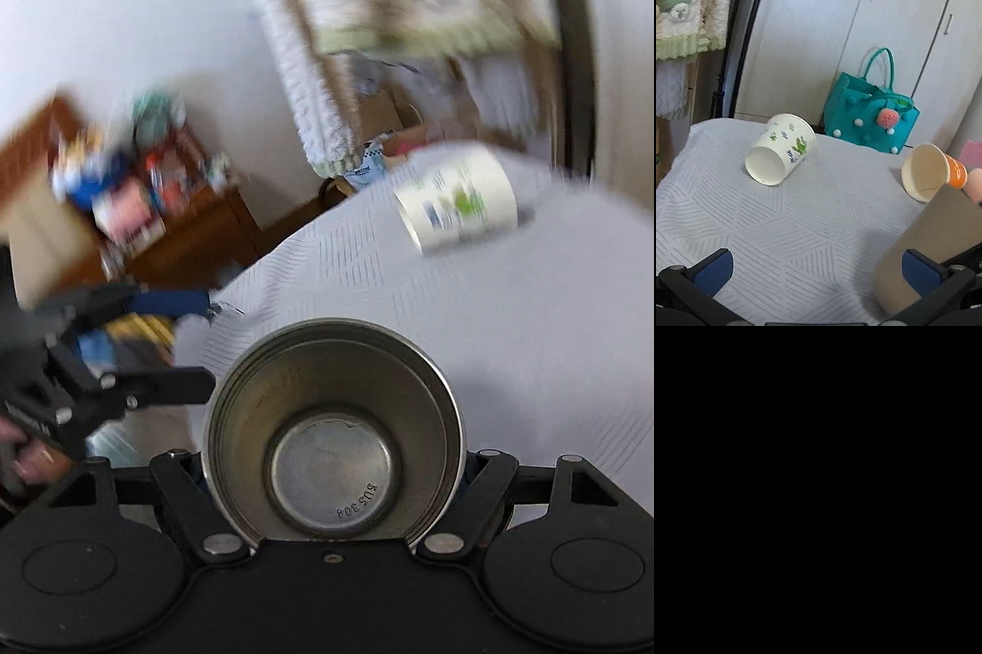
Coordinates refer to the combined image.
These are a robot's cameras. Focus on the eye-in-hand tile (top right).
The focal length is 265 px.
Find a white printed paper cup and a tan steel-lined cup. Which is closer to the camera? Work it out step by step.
White printed paper cup: pixel (779, 154), depth ≈ 28.1 cm
Tan steel-lined cup: pixel (932, 247), depth ≈ 16.5 cm
Depths: 16.5 < 28.1
Closer to the camera: tan steel-lined cup
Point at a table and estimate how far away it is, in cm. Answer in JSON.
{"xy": [755, 233], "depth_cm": 24.1}
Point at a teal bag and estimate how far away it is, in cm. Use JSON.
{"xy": [870, 119], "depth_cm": 82.5}
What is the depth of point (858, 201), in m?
0.34
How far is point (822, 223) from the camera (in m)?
0.28
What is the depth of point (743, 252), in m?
0.22
